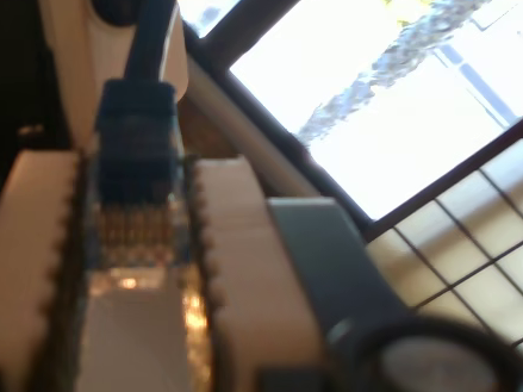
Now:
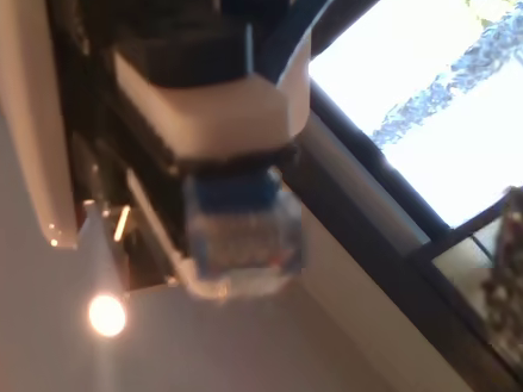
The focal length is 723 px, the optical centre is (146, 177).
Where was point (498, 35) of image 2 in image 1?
[415, 33]
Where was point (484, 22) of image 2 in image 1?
[402, 23]
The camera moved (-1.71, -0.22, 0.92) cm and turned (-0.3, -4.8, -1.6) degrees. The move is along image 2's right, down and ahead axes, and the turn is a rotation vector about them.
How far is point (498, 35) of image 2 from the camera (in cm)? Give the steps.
In image 1: (415, 33)
Lens distortion: small
With the camera's turn undone = (415, 33) rotated by (0.3, 4.8, 1.6) degrees = (491, 32)
Parallax in x = 491 - 498 = -7 px, too small to triangulate
Estimated depth ≈ 295.6 cm
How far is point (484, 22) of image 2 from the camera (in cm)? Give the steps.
In image 1: (402, 23)
Lens distortion: small
With the camera's turn undone = (402, 23) rotated by (0.3, 4.8, 1.6) degrees = (477, 22)
Parallax in x = 477 - 484 = -7 px, too small to triangulate
Estimated depth ≈ 301.9 cm
